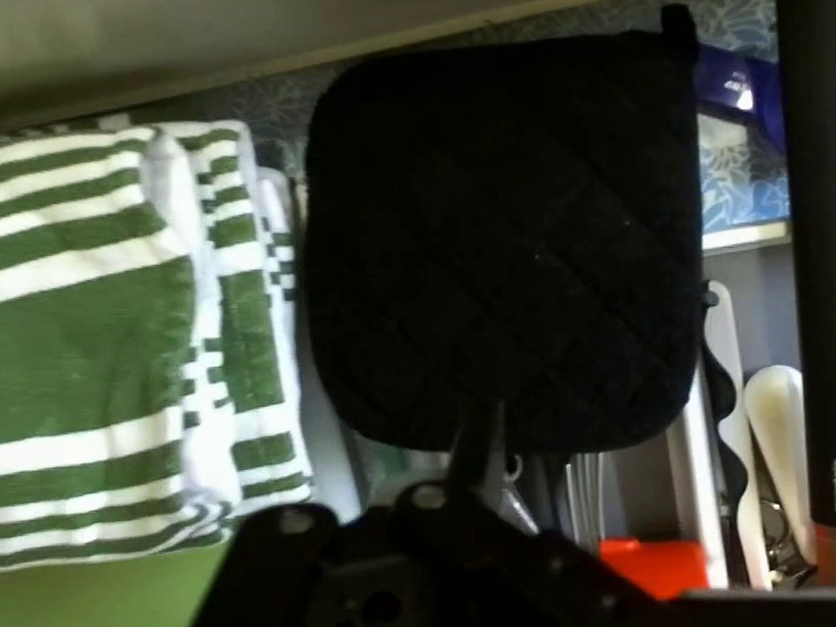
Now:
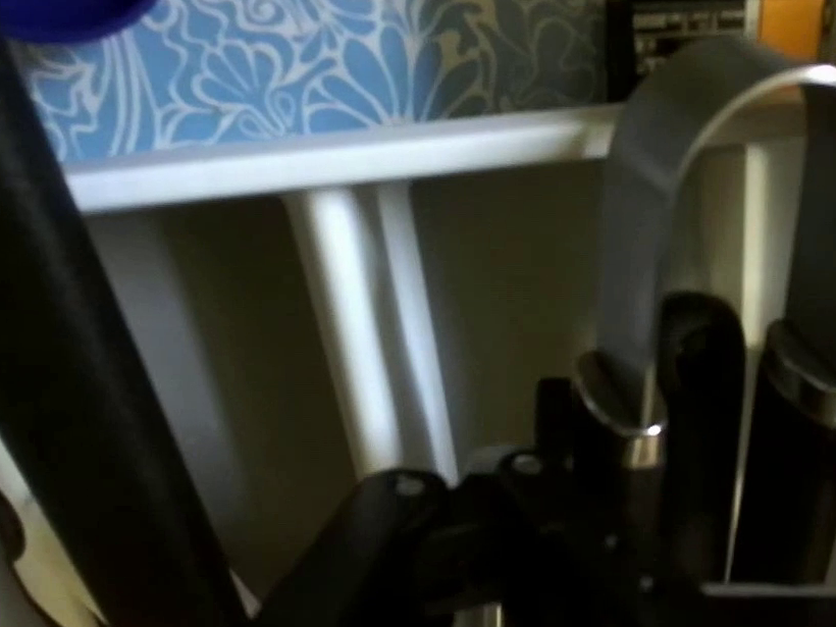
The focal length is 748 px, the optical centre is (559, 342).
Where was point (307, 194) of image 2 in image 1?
out of view
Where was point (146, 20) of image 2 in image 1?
hidden
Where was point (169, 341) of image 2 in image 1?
hidden
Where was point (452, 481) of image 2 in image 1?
out of view
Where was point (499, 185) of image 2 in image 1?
out of view
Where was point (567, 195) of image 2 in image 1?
out of view
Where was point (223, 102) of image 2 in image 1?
out of view
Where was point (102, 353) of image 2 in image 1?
out of view
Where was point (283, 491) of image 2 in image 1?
out of view
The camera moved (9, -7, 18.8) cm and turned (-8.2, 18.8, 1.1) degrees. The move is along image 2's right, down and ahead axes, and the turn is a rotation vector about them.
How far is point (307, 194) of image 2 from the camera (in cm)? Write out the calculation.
In image 1: out of view, so can't triangulate
Depth by eye ≈ 13.6 cm
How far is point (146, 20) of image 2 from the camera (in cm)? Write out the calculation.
In image 1: hidden, so can't triangulate
Depth by eye ≈ 14.9 cm
